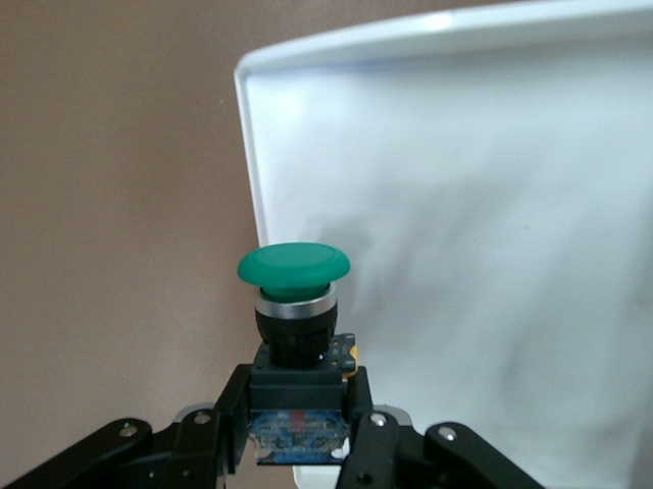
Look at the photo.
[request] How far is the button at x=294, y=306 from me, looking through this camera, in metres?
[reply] 0.129
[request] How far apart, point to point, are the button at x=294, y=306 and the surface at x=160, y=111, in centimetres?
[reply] 19.8
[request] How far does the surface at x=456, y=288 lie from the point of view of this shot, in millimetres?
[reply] 220
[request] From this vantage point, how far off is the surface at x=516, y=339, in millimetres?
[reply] 224
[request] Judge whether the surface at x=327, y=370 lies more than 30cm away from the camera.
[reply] Nope
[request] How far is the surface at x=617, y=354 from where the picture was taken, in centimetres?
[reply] 21.6
